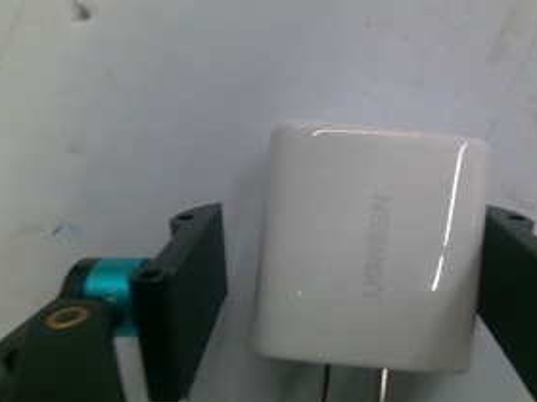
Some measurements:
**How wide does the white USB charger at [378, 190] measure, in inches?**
1.6 in

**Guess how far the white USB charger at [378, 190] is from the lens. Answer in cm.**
8.2 cm

